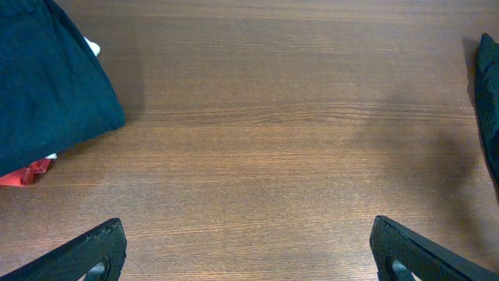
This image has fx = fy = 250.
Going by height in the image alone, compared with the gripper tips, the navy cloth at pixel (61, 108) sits higher.
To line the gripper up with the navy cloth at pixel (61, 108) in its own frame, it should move 246 mm left and 33 mm down.
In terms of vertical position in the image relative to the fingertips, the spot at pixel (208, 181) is further up.
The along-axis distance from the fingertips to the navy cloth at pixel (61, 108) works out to 240 mm.
